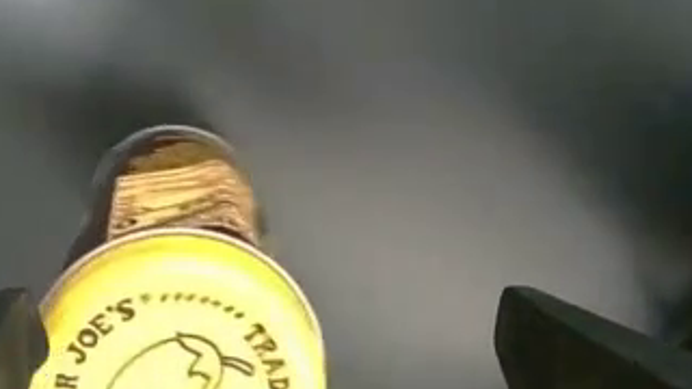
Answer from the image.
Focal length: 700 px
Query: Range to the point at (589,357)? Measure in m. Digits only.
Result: 0.092
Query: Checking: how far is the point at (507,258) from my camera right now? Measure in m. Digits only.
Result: 0.234
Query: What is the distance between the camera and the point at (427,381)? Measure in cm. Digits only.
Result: 24.1
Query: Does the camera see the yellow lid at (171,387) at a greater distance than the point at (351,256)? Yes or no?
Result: No.
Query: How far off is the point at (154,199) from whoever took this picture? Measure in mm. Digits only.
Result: 126
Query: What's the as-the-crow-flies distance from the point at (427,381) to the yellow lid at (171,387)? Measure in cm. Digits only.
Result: 15.3
